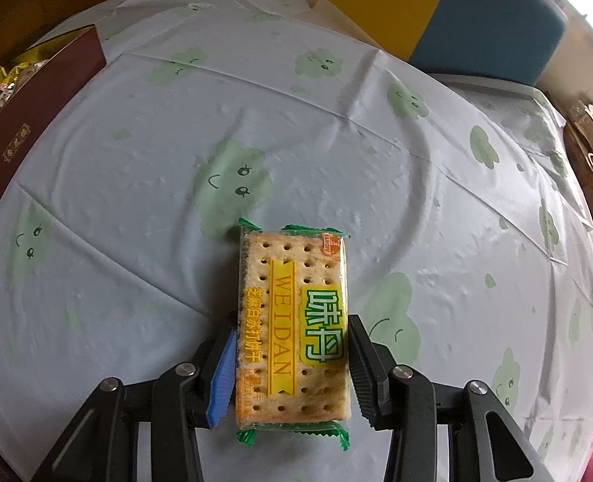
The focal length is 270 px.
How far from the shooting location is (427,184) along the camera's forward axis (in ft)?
0.585

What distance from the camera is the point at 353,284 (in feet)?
0.459

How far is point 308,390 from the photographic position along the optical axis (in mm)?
94

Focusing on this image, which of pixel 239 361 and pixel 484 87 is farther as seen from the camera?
pixel 484 87

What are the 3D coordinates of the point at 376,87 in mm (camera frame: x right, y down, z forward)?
(76, -147, 214)

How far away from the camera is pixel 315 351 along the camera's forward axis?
0.331 ft

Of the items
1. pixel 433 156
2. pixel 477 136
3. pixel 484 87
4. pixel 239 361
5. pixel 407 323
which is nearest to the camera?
pixel 239 361

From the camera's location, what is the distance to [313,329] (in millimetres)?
105

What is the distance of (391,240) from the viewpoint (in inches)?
6.07

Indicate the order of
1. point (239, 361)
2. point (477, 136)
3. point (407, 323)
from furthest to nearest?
point (477, 136), point (407, 323), point (239, 361)

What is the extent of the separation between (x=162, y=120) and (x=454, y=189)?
0.228 meters

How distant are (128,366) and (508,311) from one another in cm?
25.4

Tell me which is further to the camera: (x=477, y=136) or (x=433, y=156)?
(x=477, y=136)

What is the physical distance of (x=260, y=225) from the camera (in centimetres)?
14.1

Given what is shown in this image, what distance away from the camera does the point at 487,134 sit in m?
0.233

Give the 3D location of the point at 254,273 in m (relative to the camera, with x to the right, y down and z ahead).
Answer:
(-0.018, 0.014, 0.114)

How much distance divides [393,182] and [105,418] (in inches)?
7.73

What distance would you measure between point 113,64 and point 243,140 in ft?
0.622

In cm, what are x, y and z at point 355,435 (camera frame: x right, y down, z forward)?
(3.1, 9.9, 10.6)

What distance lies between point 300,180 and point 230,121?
0.220ft

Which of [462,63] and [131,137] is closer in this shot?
[131,137]

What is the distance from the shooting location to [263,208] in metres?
0.145

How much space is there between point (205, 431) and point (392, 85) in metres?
0.309
